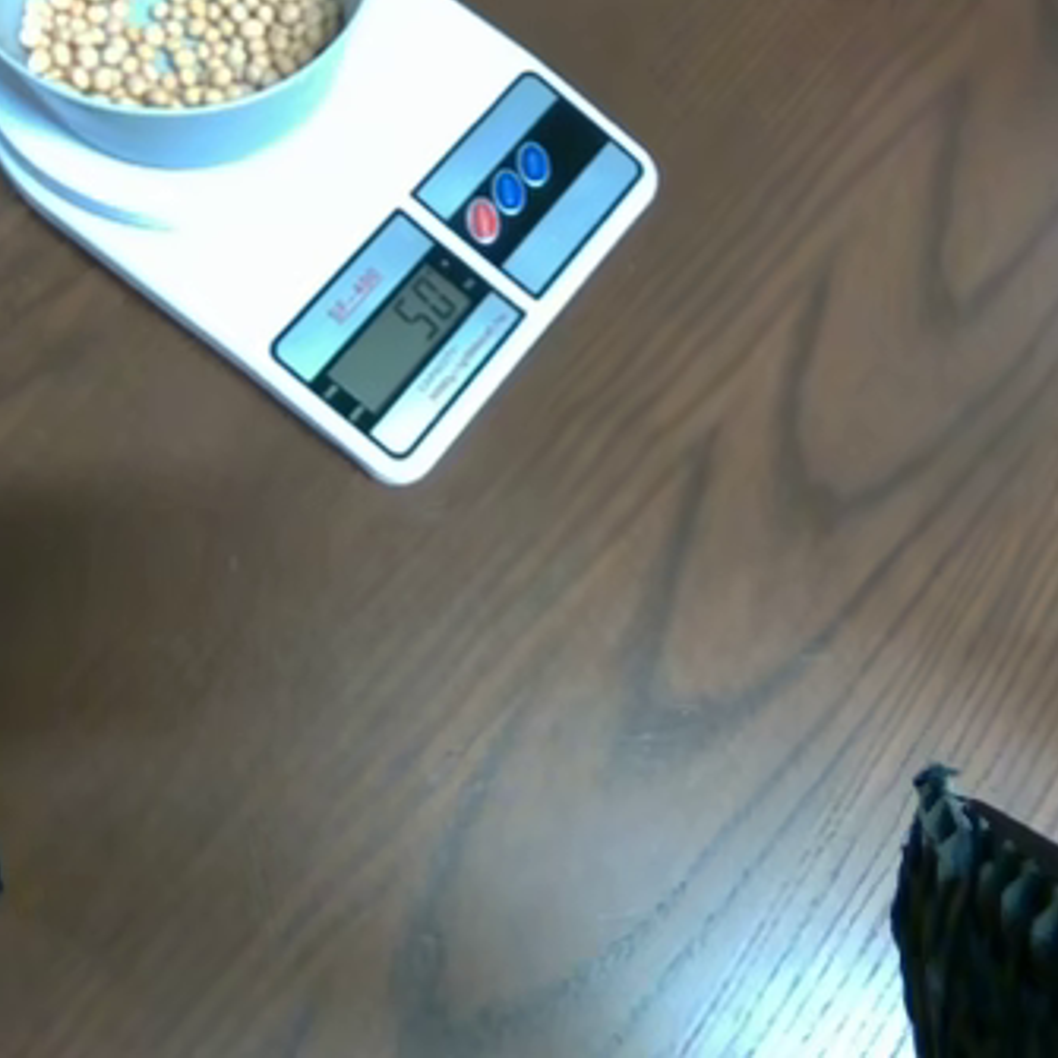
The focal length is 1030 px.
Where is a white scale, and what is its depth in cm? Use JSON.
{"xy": [307, 251], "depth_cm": 33.1}
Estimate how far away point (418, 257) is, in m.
0.339
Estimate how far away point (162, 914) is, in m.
0.293
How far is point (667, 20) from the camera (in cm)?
40.2
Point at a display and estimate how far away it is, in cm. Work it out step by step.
Position in the image: (427, 304)
Edges: (351, 393), (449, 282)
Size in pixels = √((449 - 351)² + (393 - 282)²) = 148 px
Real size ≈ 5.0 cm
Depth = focal length · real size / size in pixels = 1030 · 5.0 / 148 = 34.8 cm
